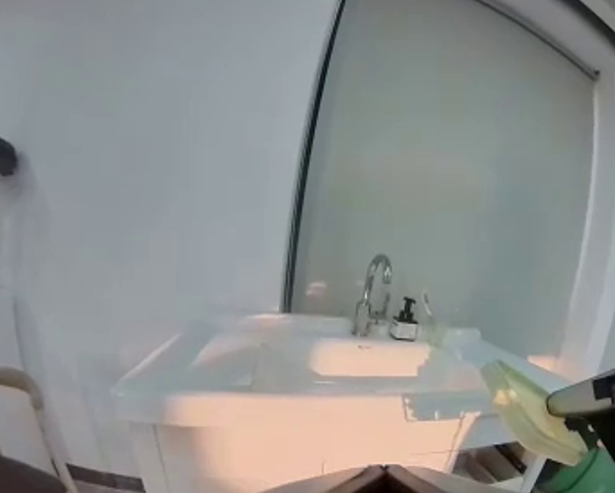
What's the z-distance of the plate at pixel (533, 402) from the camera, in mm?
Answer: 164 mm from the camera.
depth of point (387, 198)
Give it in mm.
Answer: It's about 1034 mm away.
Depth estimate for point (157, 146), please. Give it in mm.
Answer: Roughly 870 mm from the viewpoint.
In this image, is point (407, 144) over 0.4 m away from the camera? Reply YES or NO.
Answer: YES
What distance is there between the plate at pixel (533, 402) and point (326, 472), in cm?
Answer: approx 38.6 cm
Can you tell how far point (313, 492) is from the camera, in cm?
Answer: About 6.6 cm from the camera.
